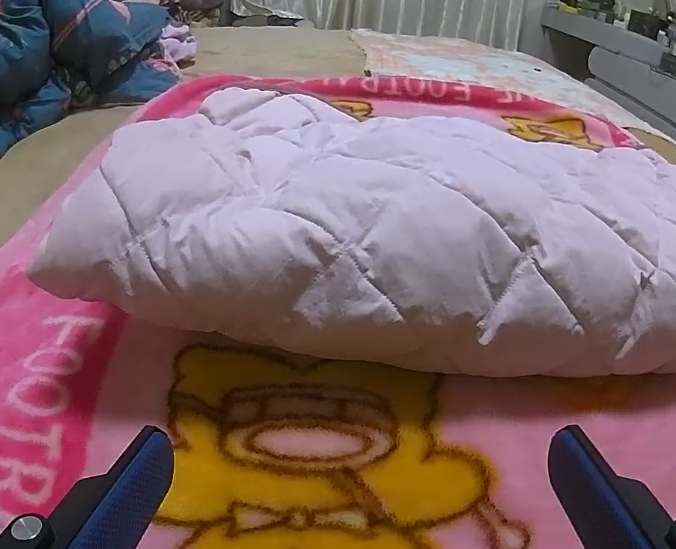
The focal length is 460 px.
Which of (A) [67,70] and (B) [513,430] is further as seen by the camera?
(A) [67,70]

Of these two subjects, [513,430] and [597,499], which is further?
[513,430]

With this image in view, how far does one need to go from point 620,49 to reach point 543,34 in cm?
91.8

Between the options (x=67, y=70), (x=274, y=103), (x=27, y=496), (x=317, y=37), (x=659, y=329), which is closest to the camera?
(x=27, y=496)

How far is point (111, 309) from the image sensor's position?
0.303 metres

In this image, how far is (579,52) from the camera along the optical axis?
2.416 metres

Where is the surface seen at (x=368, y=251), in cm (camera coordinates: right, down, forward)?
(1.5, -1.1, 21.9)

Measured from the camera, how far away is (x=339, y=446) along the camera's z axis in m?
0.229

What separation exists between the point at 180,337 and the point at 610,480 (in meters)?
0.262

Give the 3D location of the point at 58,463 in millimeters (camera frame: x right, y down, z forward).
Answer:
(-158, 102, 206)

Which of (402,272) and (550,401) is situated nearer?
(402,272)

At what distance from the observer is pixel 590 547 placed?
0.077 metres

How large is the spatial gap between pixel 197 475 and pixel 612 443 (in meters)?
0.242

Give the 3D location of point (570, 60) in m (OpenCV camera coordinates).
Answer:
(1.519, -1.454, 2.550)

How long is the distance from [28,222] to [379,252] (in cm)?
42.7

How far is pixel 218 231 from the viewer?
0.211m

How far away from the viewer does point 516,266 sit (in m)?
0.230

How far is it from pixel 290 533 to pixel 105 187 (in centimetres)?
19.8

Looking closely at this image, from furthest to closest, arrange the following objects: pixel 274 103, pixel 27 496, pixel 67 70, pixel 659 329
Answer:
1. pixel 67 70
2. pixel 274 103
3. pixel 659 329
4. pixel 27 496

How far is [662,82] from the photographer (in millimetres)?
1557

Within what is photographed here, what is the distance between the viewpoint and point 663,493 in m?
0.203

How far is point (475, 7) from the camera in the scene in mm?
2514

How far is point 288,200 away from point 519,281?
127 mm
